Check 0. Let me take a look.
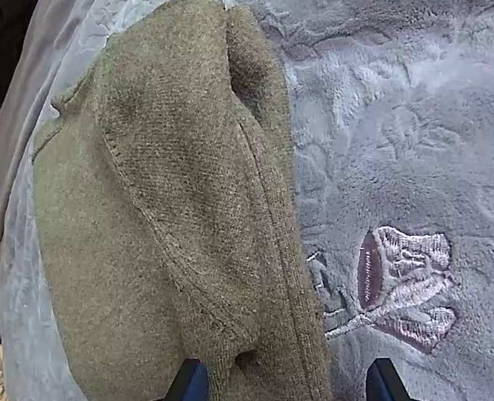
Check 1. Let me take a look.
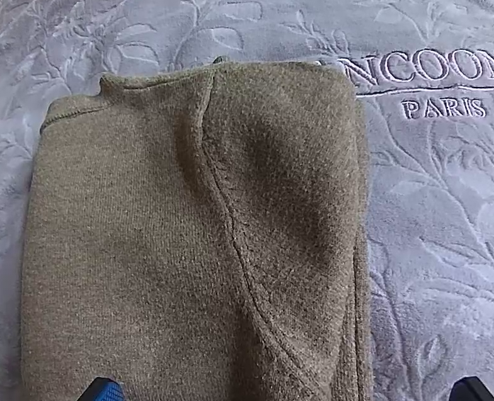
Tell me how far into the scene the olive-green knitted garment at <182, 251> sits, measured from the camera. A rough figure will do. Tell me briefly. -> 19cm from the camera.
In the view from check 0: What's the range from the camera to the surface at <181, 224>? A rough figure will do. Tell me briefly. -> Around 16cm.
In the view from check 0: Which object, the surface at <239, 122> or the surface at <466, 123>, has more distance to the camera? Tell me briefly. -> It would be the surface at <239, 122>.
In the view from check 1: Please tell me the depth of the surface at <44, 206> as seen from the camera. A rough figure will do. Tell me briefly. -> I'd estimate 23cm.
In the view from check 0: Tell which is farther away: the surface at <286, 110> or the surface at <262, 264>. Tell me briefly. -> The surface at <286, 110>.
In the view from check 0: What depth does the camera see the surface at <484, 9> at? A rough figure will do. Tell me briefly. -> Estimated at 11cm.
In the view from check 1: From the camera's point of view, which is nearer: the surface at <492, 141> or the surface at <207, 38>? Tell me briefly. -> Going with the surface at <492, 141>.
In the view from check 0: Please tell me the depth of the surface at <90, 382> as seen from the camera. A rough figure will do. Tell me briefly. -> It's 20cm away.
